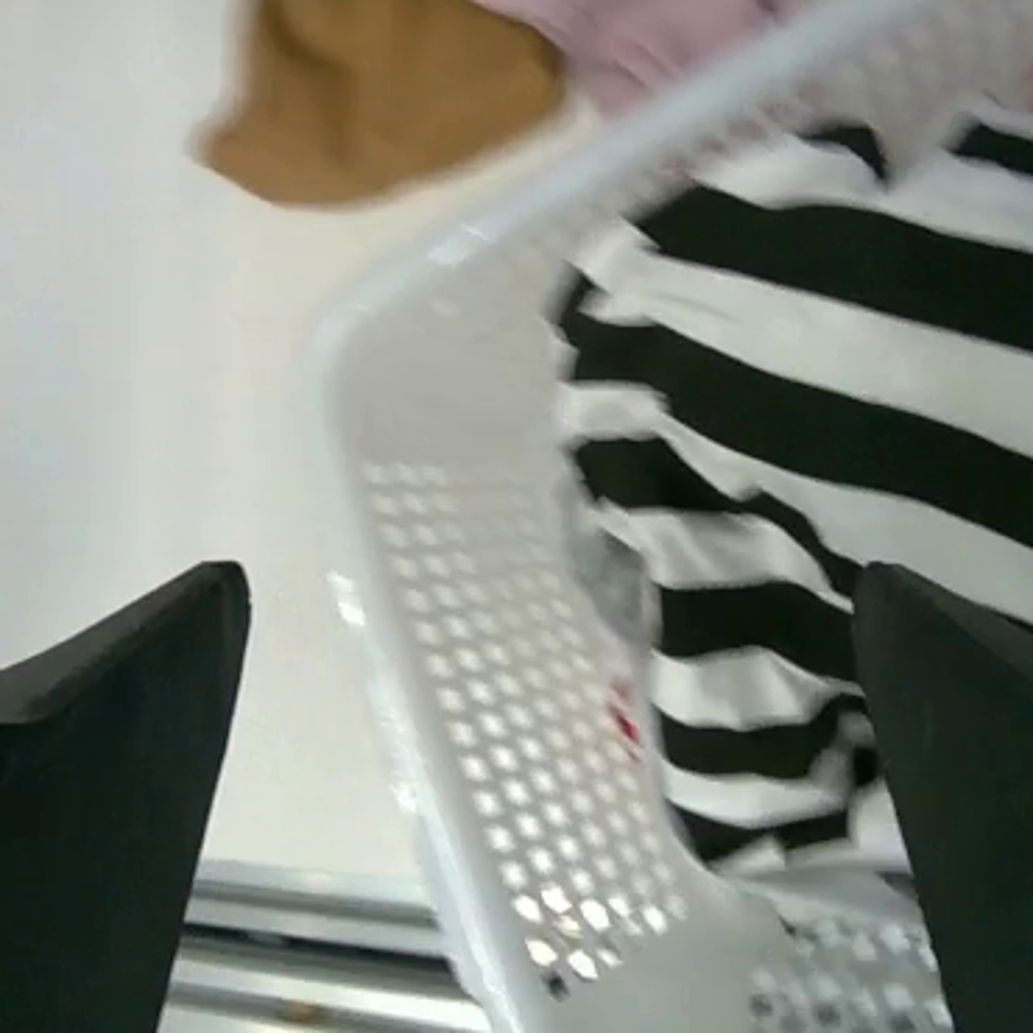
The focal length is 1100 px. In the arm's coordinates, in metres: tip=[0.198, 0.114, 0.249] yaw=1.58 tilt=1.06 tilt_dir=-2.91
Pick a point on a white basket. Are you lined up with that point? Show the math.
White basket: pixel (640, 981)
Going straight down, the gripper lands at: (758, 600)
Error right in the image ≈ -0.045 m
Error up in the image ≈ -0.108 m
Image right, in the arm's axes = (cos(yaw), sin(yaw)) = (cos(1.58), sin(1.58)) = (-0.009, 1.000)
Image up, in the arm's axes = (-sin(yaw), cos(yaw)) = (-1.000, -0.009)
Move = error right · image right + error up · image up = -0.045 · (-0.009, 1.000) + (-0.108) · (-1.000, -0.009) = (0.108, -0.044) m
Target = tip + move = (0.198, 0.114) + (0.108, -0.044) = (0.306, 0.070) m
Length of the move = √(0.108² + (-0.044)²) = 0.117 m
Lined up (within 0.02 m)? 0.117 ≥ 0.02, so no
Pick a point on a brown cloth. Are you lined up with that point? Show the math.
Brown cloth: pixel (378, 79)
Going straight down, the gripper lands at: (758, 600)
Error right in the image ≈ -0.159 m
Error up in the image ≈ 0.206 m
Image right, in the arm's axes = (cos(yaw), sin(yaw)) = (cos(1.58), sin(1.58)) = (-0.009, 1.000)
Image up, in the arm's axes = (-sin(yaw), cos(yaw)) = (-1.000, -0.009)
Move = error right · image right + error up · image up = -0.159 · (-0.009, 1.000) + 0.206 · (-1.000, -0.009) = (-0.205, -0.161) m
Target = tip + move = (0.198, 0.114) + (-0.205, -0.161) = (-0.007, -0.047) m
Length of the move = √((-0.205)² + (-0.161)²) = 0.261 m
Lined up (within 0.02 m)? 0.261 ≥ 0.02, so no
